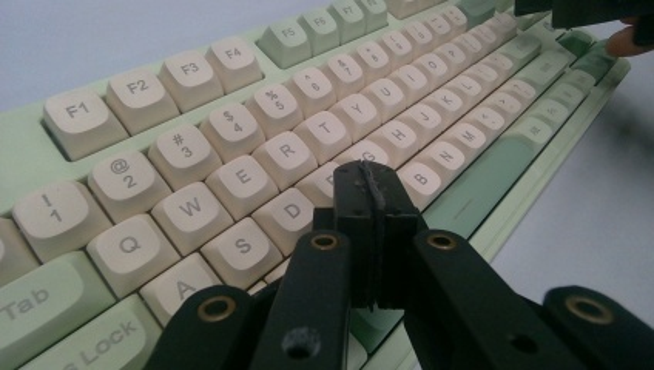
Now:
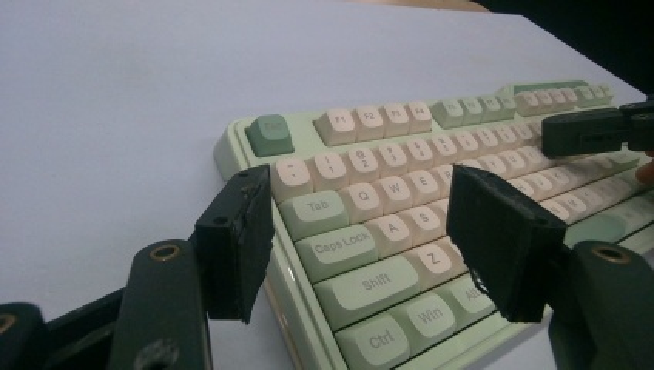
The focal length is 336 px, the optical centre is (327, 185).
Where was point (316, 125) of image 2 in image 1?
[47, 126]
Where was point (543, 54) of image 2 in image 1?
out of view
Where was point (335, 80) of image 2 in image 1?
[136, 21]
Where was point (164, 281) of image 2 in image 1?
on the gripper
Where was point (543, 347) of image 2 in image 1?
hidden
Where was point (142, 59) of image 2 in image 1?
out of view
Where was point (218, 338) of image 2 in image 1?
out of view
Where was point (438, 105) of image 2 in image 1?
[269, 34]
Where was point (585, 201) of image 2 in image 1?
[484, 126]
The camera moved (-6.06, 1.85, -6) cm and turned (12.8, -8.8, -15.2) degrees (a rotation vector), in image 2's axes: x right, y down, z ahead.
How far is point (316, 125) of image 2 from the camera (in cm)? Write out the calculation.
Same point in image 1: (47, 126)
Lens distortion: small
Corrected for the turn = (47, 126) rotated by (-12.8, 8.8, 15.2) degrees = (144, 147)
Parallax in x = 144 - 316 = -172 px
Pixels from centre = 144 - 327 = -183 px
Depth = (focal length * move right - pixels from centre * move ahead) / parallax = (336 * (-6.06) - (-183) * (-6)) / (-172) = (-2036.16 - 1098) / (-172) = -3134.16 / (-172) = 18.2 cm
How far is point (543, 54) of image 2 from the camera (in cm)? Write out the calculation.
Same point in image 1: out of view, so can't triangulate
Depth by eye ~ 45.5 cm
